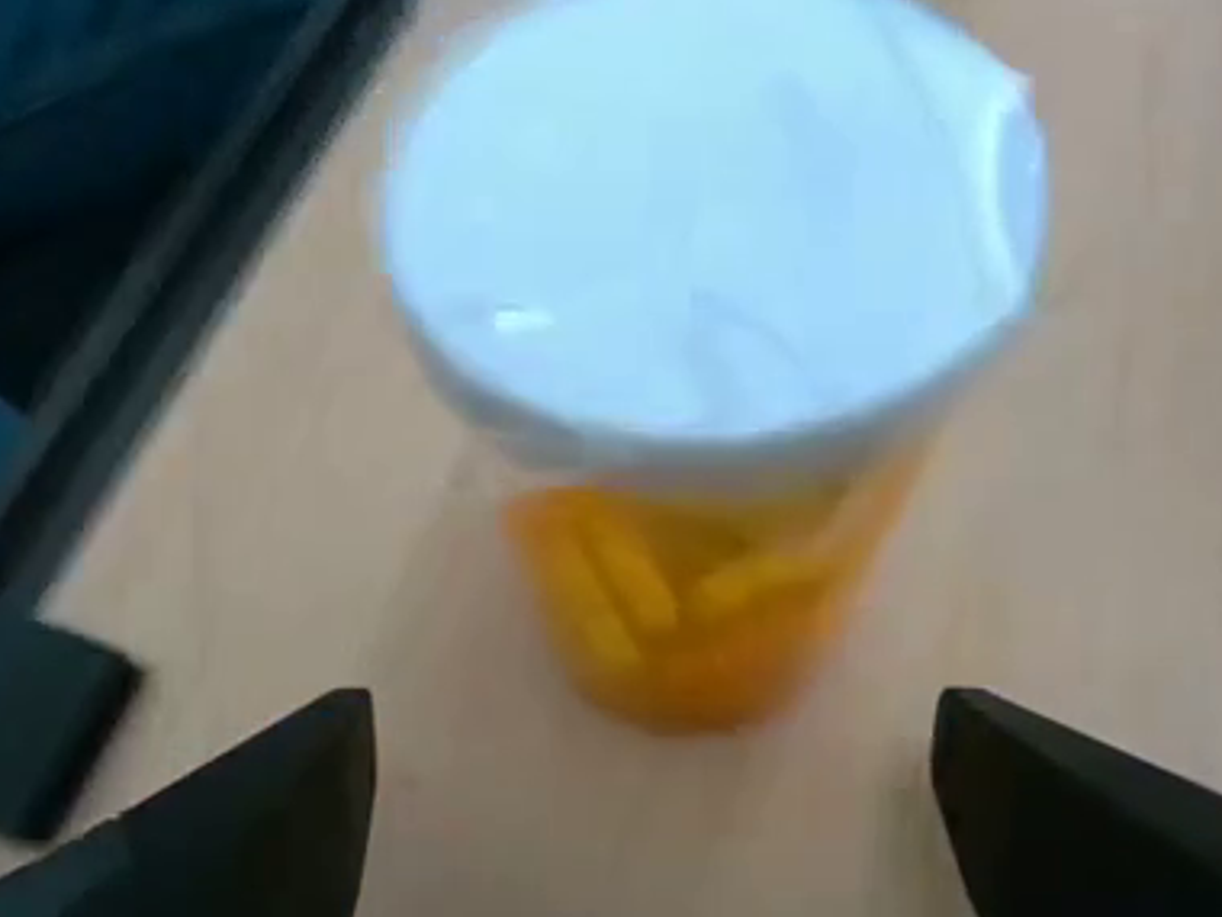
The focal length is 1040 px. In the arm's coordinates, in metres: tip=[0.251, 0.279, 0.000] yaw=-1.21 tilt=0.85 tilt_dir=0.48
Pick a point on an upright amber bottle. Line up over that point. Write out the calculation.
Upright amber bottle: at (709, 323)
Where the gripper would land: (651, 725)
Error right in the picture ≈ 0.007 m
Error up in the picture ≈ 0.009 m
Picture right, in the arm's axes = (cos(yaw), sin(yaw)) = (cos(-1.21), sin(-1.21)) = (0.353, -0.936)
Picture up, in the arm's axes = (-sin(yaw), cos(yaw)) = (0.936, 0.353)
Move = error right × picture right + error up × picture up = 0.007 × (0.353, -0.936) + 0.009 × (0.936, 0.353) = (0.011, -0.003) m
Target = tip + move = (0.251, 0.279) + (0.011, -0.003) = (0.262, 0.276) m
Length of the move = √(0.011² + (-0.003)²) = 0.011 m
Lined up before the move (within 0.02 m)? 0.011 < 0.02, so yes
